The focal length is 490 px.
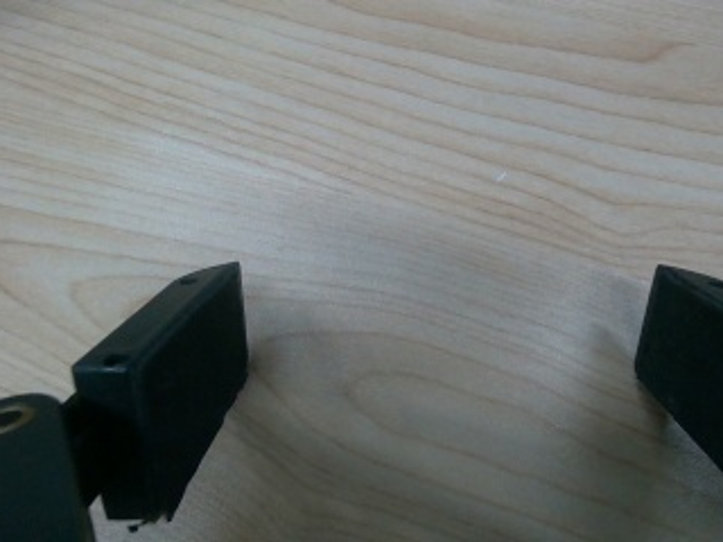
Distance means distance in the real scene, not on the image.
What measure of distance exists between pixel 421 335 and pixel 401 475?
1.12 inches

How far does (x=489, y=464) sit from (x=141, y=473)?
0.06 m

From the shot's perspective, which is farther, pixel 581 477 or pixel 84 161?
pixel 84 161

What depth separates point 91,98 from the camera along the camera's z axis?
144 millimetres

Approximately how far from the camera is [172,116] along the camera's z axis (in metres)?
0.14

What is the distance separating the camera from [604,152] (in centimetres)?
12.4

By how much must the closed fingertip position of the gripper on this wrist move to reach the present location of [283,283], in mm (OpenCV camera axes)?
(-33, -4, 1)

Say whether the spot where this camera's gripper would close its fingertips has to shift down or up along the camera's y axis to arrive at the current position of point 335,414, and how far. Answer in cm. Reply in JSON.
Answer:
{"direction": "down", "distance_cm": 2.2}

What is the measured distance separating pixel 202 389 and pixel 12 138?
0.11m

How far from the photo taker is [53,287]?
0.383 ft

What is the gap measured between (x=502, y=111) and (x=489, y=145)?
0.043 feet

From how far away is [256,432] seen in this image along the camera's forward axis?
0.325 feet

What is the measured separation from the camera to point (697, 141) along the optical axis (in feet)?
0.41

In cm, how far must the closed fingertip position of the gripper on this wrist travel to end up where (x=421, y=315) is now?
0.6

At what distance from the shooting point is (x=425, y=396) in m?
0.10

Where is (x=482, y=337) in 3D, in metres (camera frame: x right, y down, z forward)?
(0.026, 0.014, 0.104)

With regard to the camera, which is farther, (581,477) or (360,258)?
(360,258)

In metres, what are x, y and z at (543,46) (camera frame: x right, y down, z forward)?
(0.055, -0.067, 0.143)

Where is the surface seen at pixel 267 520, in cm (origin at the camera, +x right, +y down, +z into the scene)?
(-1.7, 4.6, 9.2)

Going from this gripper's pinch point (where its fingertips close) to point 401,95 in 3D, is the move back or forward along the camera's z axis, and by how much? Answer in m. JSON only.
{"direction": "forward", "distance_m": 0.025}

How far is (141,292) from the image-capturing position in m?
0.12

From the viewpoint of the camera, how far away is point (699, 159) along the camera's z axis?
12.1 centimetres

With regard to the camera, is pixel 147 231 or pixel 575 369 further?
pixel 147 231

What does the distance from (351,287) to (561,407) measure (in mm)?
51
